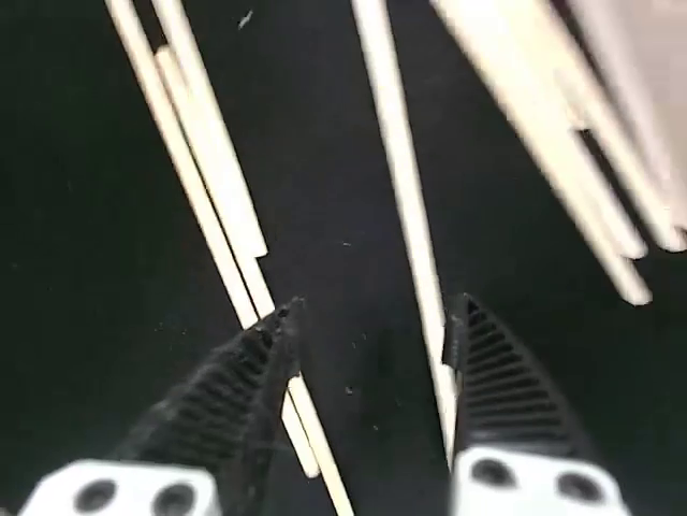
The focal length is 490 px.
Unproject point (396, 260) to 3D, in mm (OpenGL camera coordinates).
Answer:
(22, -3, -176)

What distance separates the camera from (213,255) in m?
0.170

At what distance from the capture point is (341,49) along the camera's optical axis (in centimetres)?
15.8

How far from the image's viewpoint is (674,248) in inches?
7.25

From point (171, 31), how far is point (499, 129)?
11.2 centimetres

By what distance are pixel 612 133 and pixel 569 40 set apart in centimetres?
3.6

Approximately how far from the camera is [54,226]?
164 mm

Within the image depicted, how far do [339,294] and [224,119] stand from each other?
7.2 cm

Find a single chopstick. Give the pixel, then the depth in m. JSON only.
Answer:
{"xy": [399, 194], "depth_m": 0.171}

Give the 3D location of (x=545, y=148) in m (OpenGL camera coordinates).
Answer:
(0.073, 0.036, -0.172)

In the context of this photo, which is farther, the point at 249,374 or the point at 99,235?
the point at 99,235

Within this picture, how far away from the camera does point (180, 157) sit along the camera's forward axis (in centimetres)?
16.2

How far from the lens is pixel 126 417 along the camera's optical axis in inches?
7.11

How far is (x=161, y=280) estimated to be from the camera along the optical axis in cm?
17.0

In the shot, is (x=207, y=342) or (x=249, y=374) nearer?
(x=249, y=374)

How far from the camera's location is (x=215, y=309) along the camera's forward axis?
17.4cm

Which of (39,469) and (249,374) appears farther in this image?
(39,469)
